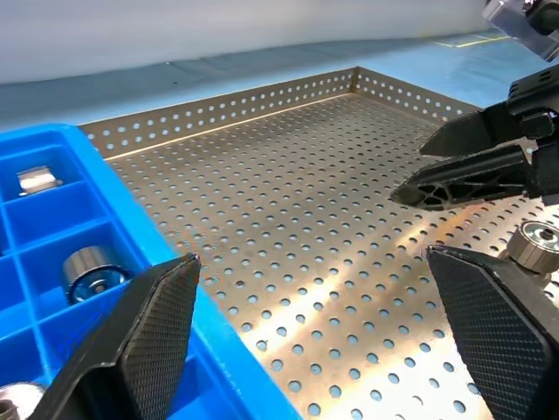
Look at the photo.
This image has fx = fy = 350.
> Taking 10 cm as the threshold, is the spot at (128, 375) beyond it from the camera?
No
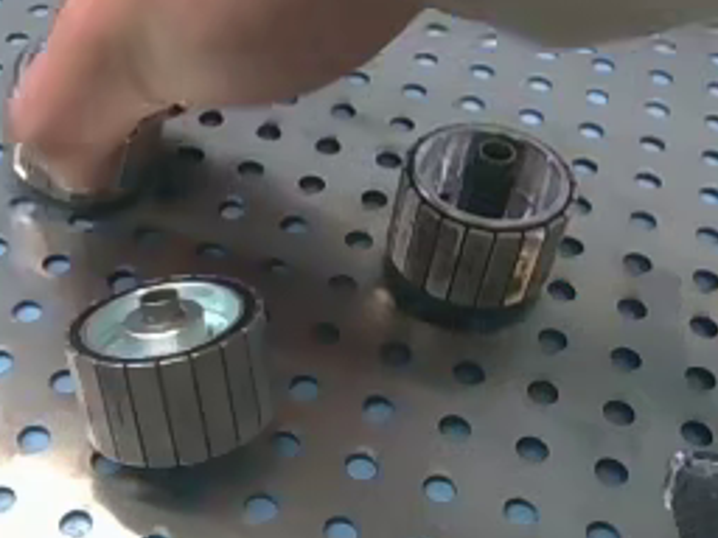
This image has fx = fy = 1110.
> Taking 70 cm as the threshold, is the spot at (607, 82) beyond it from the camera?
No
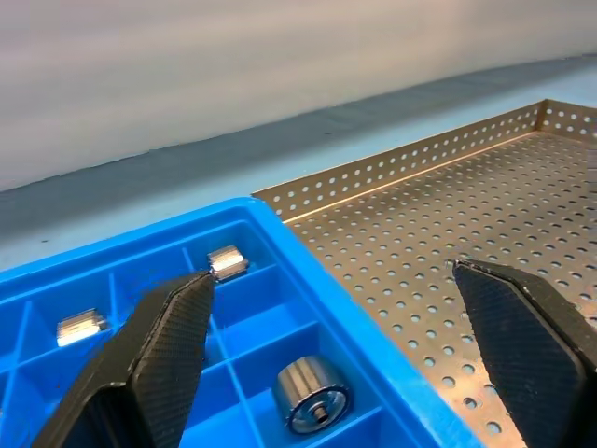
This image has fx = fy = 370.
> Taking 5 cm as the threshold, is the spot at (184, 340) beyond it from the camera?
Yes
